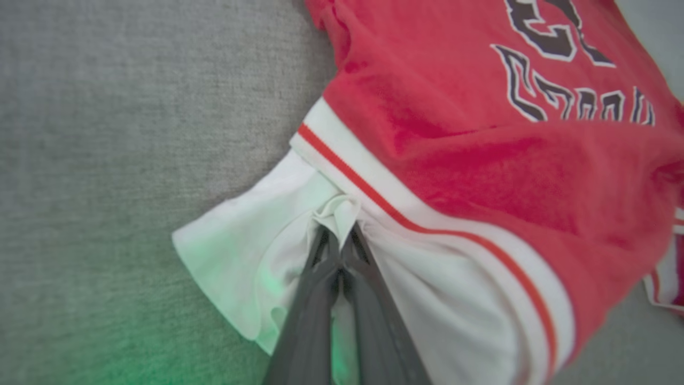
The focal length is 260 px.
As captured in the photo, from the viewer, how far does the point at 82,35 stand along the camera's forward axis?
0.281 feet

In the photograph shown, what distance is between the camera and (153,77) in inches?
3.35

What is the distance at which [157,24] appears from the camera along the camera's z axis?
0.092 metres

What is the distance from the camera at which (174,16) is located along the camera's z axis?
9.4cm

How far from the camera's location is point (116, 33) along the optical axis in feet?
0.288

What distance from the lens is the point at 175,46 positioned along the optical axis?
9.0 cm

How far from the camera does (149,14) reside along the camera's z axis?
0.304ft

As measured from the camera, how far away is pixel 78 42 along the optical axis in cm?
8.5
